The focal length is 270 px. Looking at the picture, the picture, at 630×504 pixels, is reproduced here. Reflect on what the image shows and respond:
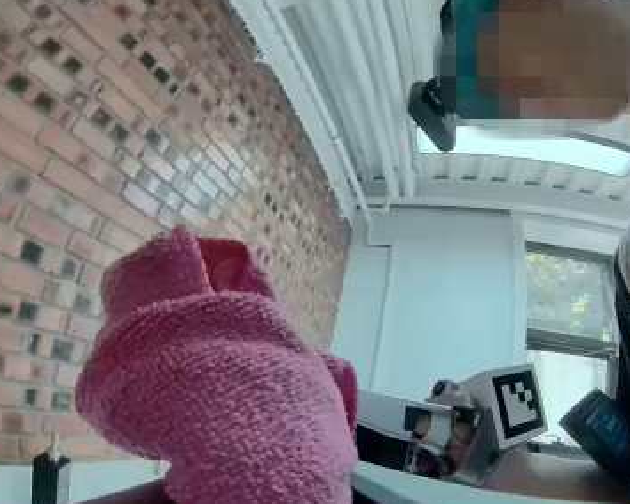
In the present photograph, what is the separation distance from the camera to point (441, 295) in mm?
1910

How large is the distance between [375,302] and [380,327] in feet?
0.71

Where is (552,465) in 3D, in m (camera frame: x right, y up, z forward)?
(0.209, -0.167, 0.131)

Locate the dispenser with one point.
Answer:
(43,476)

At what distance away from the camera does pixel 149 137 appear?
0.70 metres

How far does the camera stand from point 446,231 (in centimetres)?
217.7

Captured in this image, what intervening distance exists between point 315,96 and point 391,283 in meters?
1.41

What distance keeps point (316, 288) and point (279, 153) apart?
853 mm

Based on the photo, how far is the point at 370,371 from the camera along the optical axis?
1.78 m

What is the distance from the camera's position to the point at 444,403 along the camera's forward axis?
7.33 inches

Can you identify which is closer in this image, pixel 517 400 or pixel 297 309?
pixel 517 400

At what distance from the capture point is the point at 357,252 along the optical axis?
2357 millimetres

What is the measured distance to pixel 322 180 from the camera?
71.85 inches

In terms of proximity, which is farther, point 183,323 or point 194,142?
point 194,142

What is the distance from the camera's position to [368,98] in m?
1.48

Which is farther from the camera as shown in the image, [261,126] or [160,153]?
[261,126]

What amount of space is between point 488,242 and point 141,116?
7.602 ft

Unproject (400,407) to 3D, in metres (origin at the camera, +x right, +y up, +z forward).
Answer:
(0.064, -0.112, 0.167)

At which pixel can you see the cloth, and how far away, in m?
[228, 460], 0.053 m
